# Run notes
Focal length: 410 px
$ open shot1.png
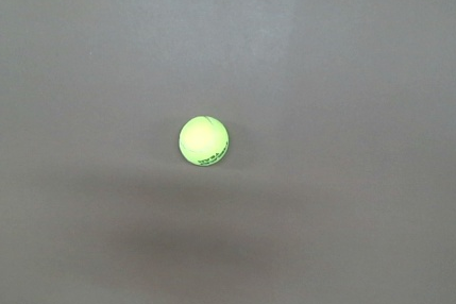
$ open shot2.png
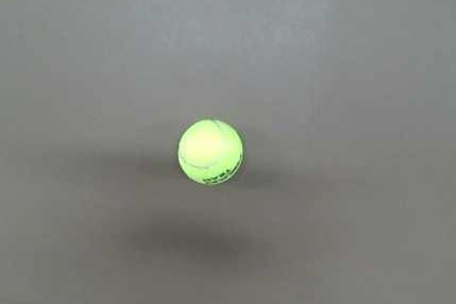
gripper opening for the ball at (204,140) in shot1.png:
2.6 inches
